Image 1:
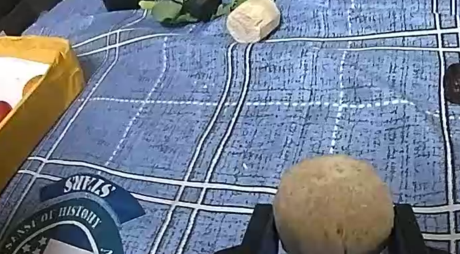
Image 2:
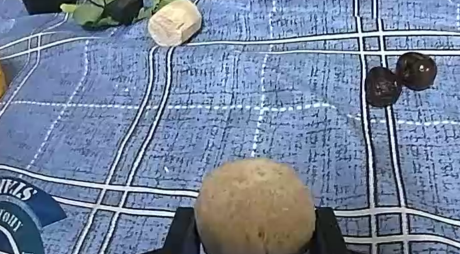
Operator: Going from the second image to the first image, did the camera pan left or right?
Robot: left
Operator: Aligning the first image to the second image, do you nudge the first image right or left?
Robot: left
